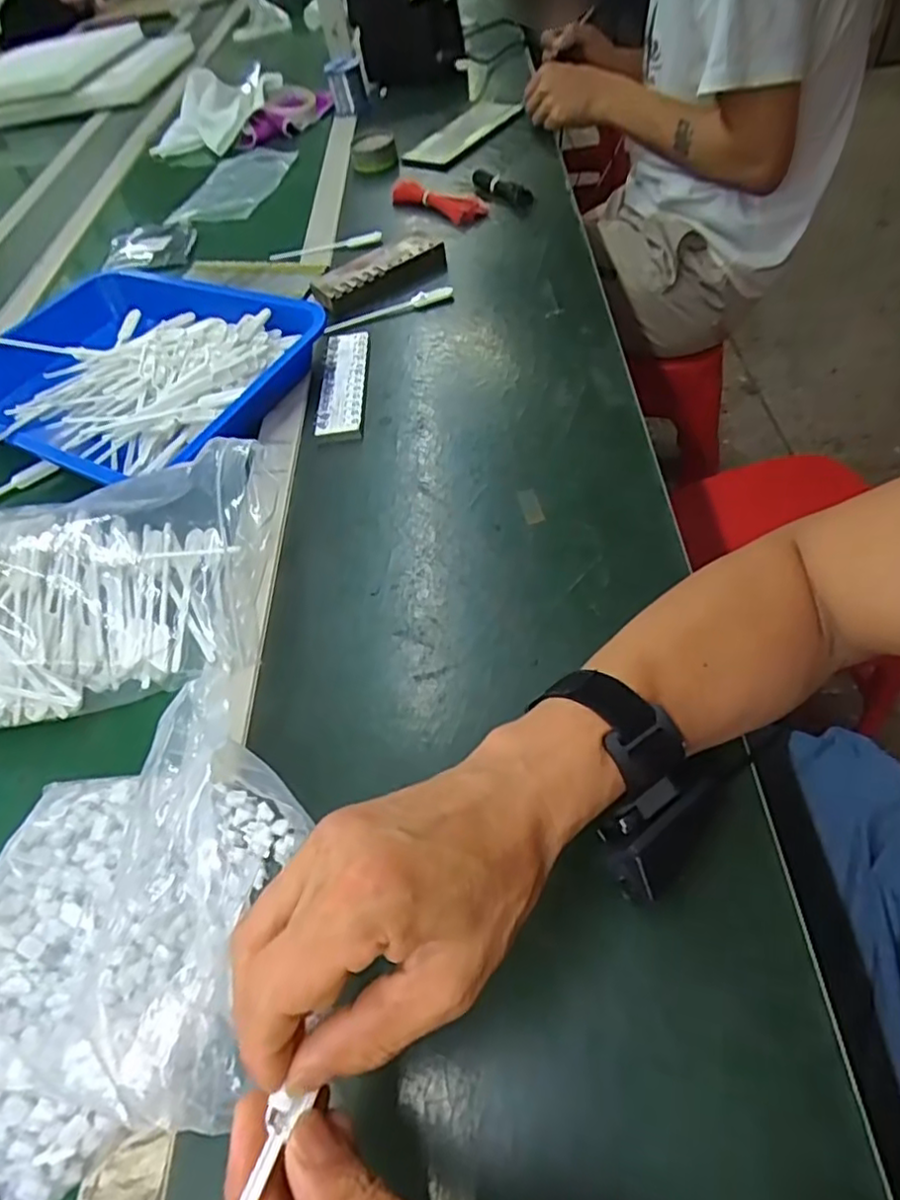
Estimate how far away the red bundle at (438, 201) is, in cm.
75.9
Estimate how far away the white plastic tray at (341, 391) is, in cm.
59.3
